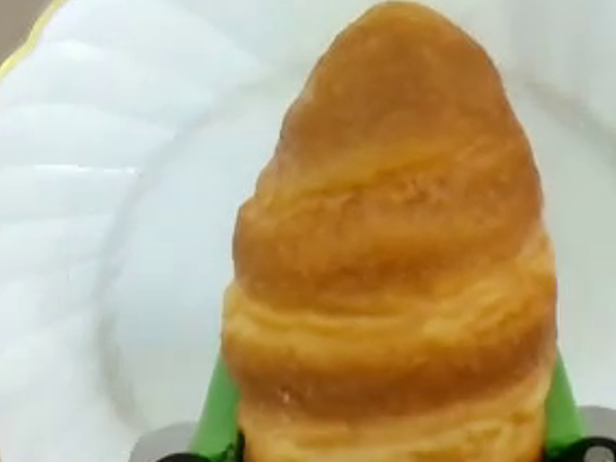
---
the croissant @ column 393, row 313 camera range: 0.10 m
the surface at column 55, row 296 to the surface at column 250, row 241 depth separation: 0.08 m
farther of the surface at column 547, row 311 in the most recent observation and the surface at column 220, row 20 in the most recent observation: The surface at column 220, row 20 in the most recent observation
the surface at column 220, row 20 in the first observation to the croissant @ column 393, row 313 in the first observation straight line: 0.08 m
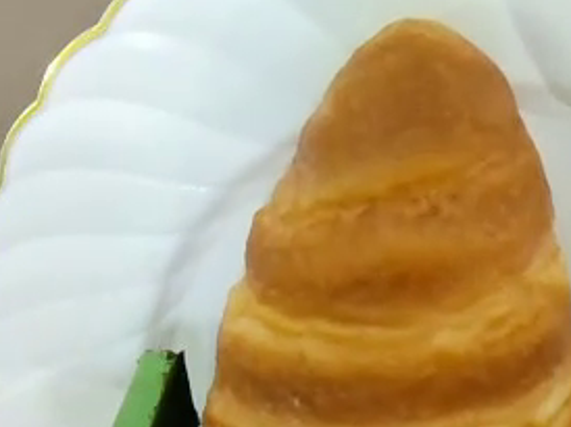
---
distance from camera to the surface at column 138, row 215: 0.15 m
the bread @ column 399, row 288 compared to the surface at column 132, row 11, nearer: The bread @ column 399, row 288
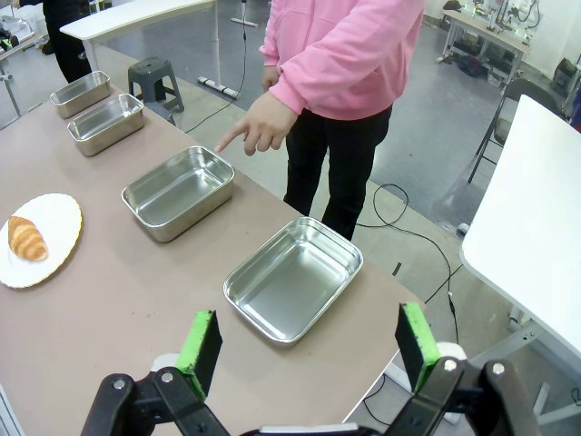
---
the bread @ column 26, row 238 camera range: 0.46 m
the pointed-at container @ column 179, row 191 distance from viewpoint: 0.60 m
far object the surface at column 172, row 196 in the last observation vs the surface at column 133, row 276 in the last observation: The surface at column 172, row 196 in the last observation
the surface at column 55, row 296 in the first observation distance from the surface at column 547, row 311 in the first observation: 0.13 m
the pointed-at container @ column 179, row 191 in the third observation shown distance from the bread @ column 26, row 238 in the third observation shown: 0.31 m
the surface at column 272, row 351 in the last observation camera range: 0.42 m
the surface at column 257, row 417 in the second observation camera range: 0.11 m
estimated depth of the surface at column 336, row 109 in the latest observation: 0.85 m
